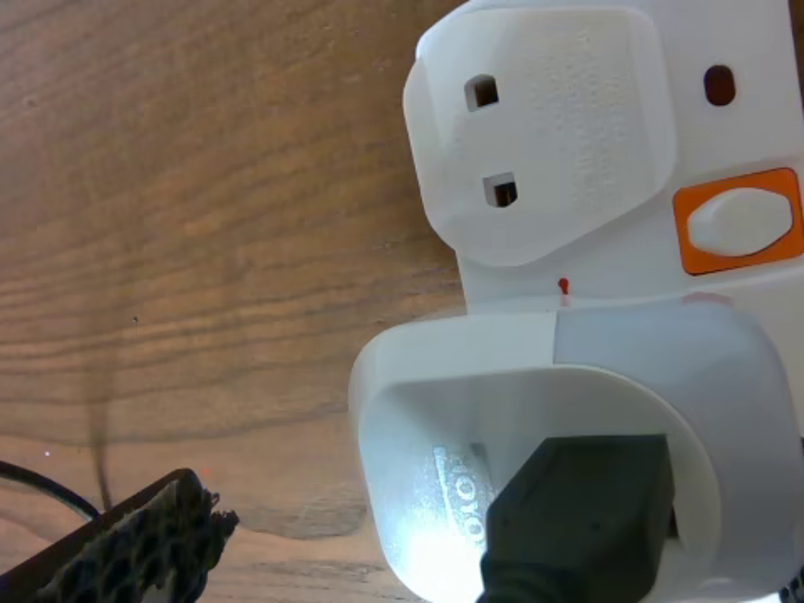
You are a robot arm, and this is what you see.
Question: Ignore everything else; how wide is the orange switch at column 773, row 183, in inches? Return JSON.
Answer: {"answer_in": 0.8}

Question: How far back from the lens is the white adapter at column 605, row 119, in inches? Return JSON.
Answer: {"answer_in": 3.6}

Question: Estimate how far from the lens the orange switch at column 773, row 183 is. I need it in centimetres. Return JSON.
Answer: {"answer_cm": 9.1}

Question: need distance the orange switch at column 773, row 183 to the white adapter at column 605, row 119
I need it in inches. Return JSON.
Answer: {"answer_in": 1.2}

